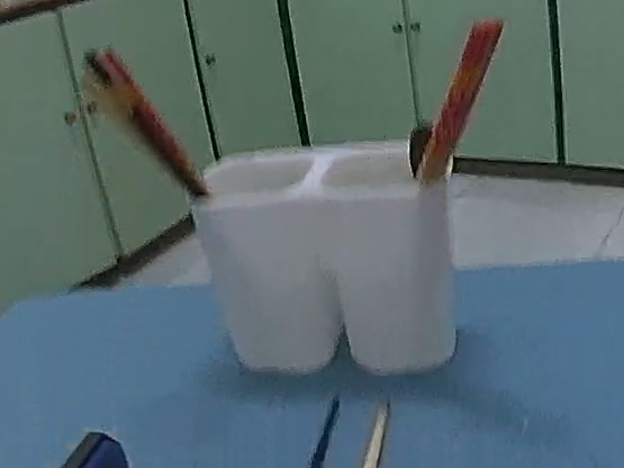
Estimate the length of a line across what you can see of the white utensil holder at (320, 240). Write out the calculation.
Real span ≈ 14.0 cm
Edges: (211, 270), (451, 254)
Apparent span = √((451 − 211)² + (270 − 254)²) = 241 px
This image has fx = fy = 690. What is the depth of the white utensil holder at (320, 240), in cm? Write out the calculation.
Depth = focal length × real span ÷ apparent span = 690 × 14.0 ÷ 241 = 40.1 cm
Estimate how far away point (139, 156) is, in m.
1.77
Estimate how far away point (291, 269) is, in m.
0.39
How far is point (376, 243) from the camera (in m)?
0.37
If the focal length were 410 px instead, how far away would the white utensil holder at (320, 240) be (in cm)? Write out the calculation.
Depth = focal length × real span ÷ apparent span = 410 × 14.0 ÷ 241 = 23.8 cm
